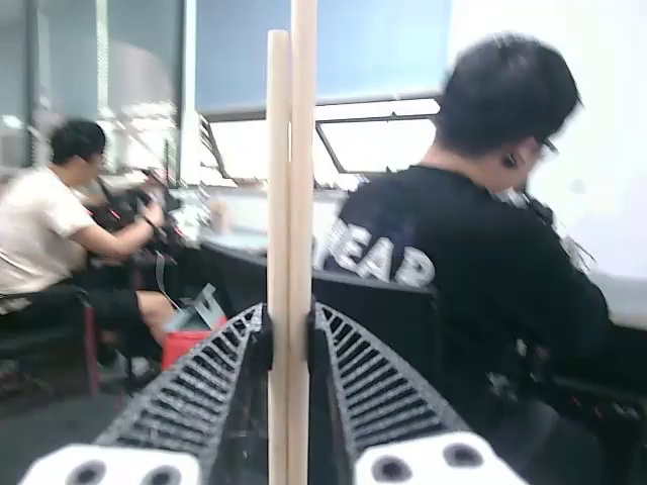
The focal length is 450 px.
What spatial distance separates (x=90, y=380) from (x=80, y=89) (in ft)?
5.571

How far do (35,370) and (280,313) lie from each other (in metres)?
2.400

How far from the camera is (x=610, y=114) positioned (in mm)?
1647

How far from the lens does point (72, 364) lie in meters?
2.048

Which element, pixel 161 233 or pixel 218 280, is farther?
pixel 161 233

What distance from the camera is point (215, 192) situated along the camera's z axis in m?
2.449

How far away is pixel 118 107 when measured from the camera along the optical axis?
2758 mm

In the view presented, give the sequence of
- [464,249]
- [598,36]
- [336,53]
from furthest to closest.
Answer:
[336,53]
[598,36]
[464,249]

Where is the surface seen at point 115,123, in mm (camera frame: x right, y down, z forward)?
(-1307, -720, 2767)

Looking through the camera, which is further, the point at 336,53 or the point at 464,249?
the point at 336,53

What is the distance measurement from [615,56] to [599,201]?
51.9 centimetres

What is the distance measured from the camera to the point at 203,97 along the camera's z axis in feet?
9.176

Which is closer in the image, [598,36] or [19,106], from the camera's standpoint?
[598,36]

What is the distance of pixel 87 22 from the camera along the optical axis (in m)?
2.613

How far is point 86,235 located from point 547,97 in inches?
65.16

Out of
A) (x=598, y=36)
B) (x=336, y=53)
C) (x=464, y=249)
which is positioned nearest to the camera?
(x=464, y=249)

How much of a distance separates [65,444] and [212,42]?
2632mm

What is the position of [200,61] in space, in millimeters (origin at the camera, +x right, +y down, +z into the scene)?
(-798, -1104, 2779)

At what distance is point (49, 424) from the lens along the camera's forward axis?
0.590 m

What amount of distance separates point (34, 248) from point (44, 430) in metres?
1.337

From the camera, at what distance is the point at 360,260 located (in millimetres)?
648

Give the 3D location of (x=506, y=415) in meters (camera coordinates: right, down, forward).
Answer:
(0.331, 0.327, 0.866)

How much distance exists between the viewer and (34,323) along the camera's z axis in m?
1.812
